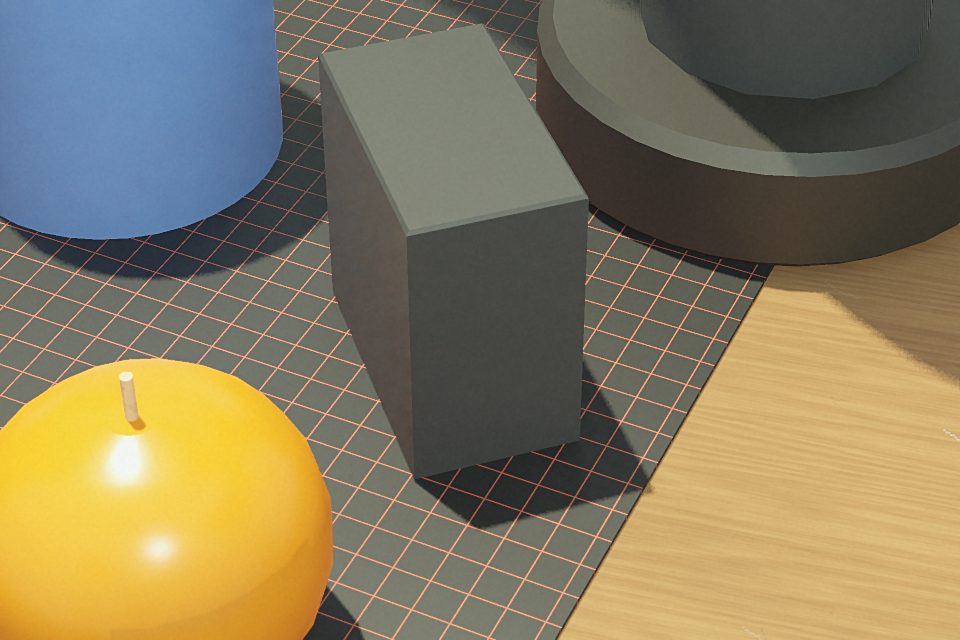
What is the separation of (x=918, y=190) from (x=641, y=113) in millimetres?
70

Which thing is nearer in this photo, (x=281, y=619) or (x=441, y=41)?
(x=281, y=619)

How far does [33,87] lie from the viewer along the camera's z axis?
1.693ft

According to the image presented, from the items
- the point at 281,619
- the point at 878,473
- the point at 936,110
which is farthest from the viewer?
the point at 936,110

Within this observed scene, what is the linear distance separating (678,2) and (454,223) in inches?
4.85

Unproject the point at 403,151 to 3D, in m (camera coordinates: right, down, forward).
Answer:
(-0.016, -0.036, 0.454)

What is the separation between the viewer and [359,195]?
471mm

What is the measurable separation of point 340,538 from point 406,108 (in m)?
0.09

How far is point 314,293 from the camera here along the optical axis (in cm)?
52.9

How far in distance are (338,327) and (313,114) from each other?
0.09 m

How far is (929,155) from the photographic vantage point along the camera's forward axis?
51.8cm

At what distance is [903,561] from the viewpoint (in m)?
0.46

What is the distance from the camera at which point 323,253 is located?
0.54 m

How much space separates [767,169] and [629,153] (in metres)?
0.04

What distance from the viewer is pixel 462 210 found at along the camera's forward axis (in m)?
0.44

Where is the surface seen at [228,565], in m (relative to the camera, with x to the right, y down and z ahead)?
(-0.046, 0.045, 0.392)

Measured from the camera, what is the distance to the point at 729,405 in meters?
0.50

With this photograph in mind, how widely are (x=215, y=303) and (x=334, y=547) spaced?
0.09 m

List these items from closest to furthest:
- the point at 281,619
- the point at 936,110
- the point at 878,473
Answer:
the point at 281,619, the point at 878,473, the point at 936,110

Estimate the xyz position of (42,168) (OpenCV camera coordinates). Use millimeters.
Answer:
(-108, -37, 533)

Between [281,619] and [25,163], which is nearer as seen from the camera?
[281,619]

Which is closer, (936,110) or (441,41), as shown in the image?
(441,41)

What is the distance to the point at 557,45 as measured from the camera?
1.801ft
